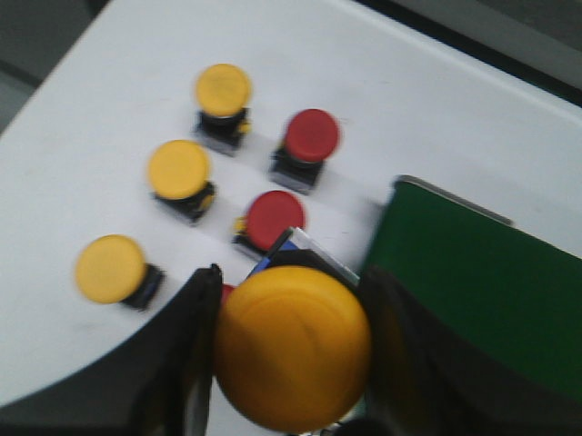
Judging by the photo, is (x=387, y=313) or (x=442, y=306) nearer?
(x=387, y=313)

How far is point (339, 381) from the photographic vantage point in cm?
10.0

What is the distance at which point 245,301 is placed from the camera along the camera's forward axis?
106mm

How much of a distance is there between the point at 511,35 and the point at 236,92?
25.4cm

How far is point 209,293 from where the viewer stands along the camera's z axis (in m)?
0.107

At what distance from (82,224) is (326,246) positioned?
7.15 inches

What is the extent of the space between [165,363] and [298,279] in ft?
0.135

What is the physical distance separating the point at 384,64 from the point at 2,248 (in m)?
0.337

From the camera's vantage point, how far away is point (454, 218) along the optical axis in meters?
0.290

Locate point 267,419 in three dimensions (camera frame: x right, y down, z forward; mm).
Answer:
(-5, 49, 100)

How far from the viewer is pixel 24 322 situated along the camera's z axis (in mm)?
303

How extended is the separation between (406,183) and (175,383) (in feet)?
0.797

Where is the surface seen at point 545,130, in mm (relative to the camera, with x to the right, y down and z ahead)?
(227, -61, 403)

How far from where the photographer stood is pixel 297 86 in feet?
1.266

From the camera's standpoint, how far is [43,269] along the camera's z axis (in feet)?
1.031

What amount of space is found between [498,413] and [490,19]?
1.287 feet

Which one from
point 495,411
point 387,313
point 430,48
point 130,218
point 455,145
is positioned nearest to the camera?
point 495,411

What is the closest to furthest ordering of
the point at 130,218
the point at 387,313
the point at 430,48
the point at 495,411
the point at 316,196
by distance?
the point at 495,411 → the point at 387,313 → the point at 130,218 → the point at 316,196 → the point at 430,48

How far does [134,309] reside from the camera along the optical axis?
0.291 metres

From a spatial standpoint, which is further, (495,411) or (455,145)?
(455,145)

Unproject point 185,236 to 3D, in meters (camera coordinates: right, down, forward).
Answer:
(-0.079, 0.029, 0.334)

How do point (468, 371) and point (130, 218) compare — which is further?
point (130, 218)

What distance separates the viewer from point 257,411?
3.95 inches
